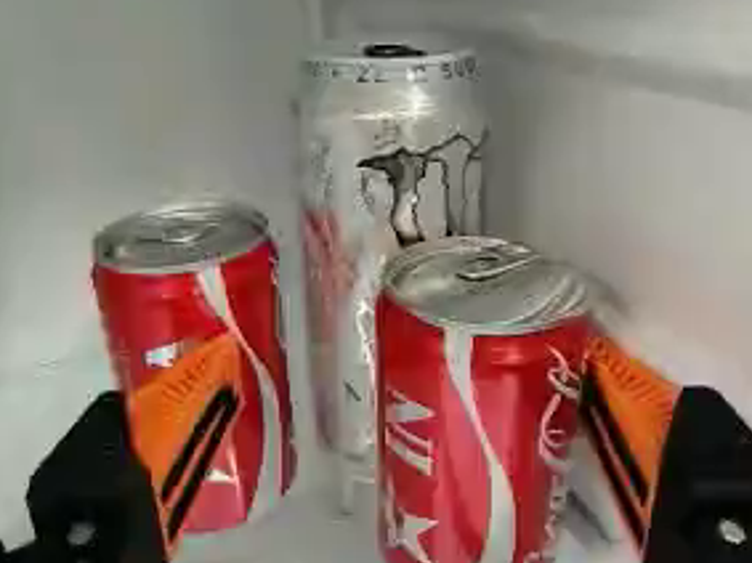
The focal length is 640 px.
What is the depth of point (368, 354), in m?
0.212
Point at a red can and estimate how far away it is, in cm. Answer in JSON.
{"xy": [476, 317], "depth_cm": 14.9}
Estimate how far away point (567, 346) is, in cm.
14.8
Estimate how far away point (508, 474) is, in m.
0.155
